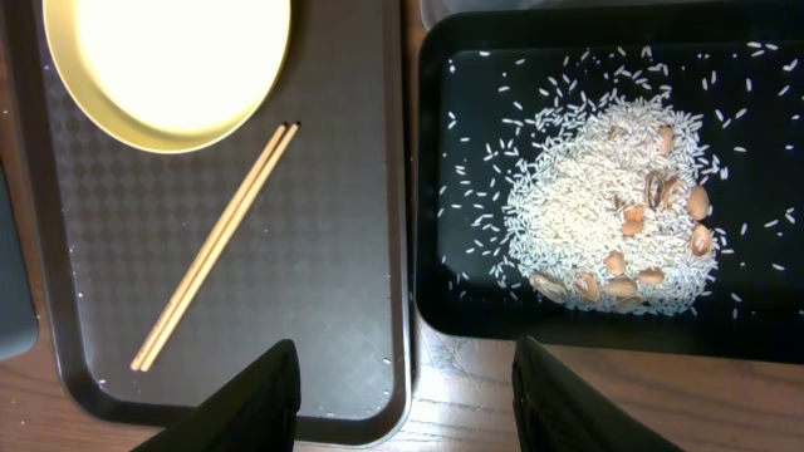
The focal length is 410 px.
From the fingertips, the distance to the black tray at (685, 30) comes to twenty-five centimetres.
